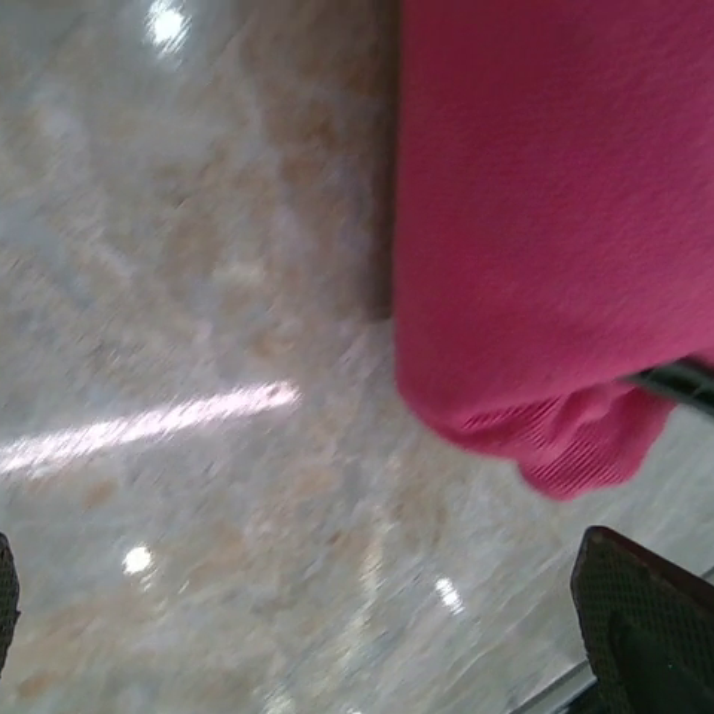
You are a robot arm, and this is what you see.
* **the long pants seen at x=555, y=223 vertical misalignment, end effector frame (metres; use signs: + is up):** 0.049
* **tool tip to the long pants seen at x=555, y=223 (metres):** 0.071
